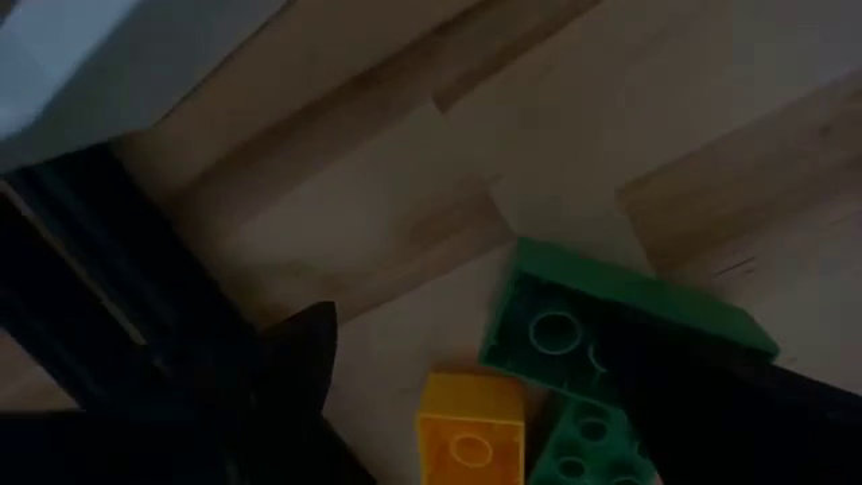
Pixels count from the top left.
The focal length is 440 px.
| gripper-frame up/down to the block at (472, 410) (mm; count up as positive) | -34 |
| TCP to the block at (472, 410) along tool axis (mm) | 7 |
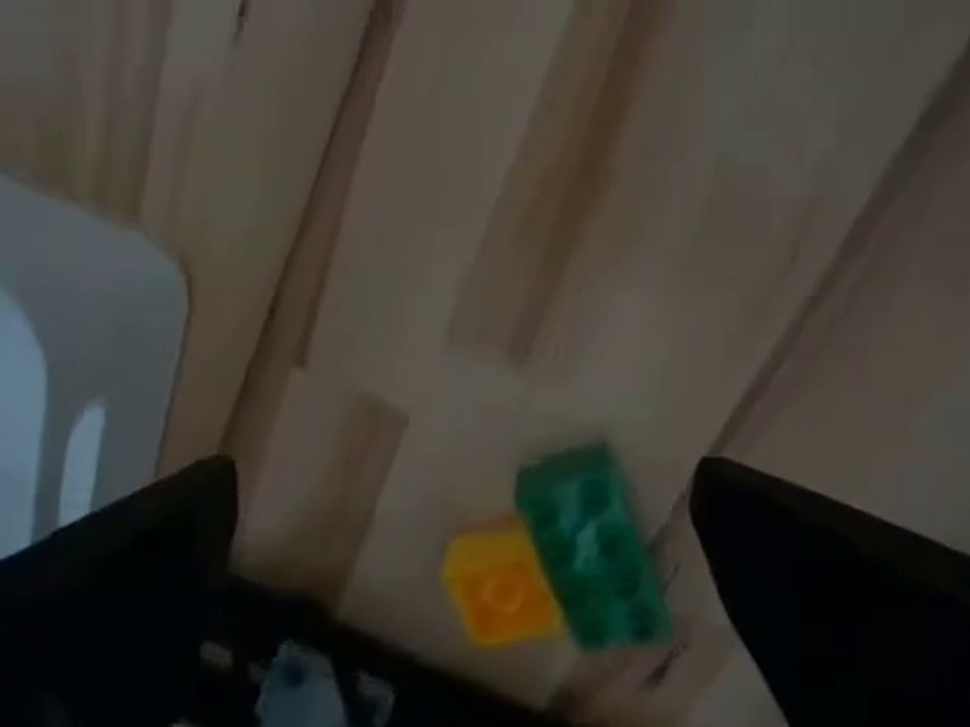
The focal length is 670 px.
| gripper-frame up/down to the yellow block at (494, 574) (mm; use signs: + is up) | -83 |
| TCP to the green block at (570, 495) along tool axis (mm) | 88 |
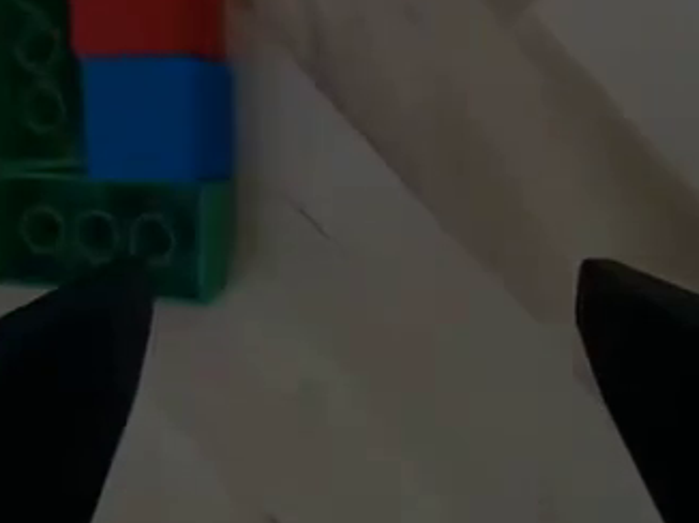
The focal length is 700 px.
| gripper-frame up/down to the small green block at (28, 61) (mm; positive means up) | 17 |
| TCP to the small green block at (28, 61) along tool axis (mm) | 82 |
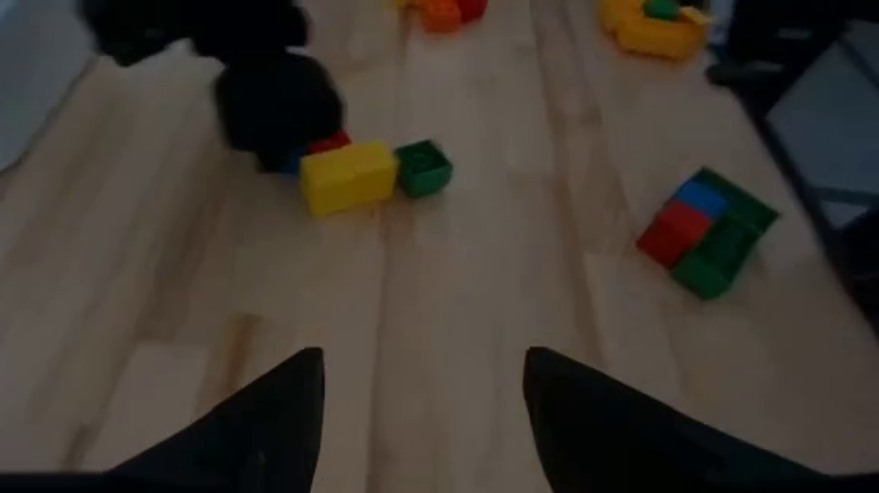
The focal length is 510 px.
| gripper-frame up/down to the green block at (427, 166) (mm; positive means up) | 12 |
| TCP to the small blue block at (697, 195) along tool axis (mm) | 261 |
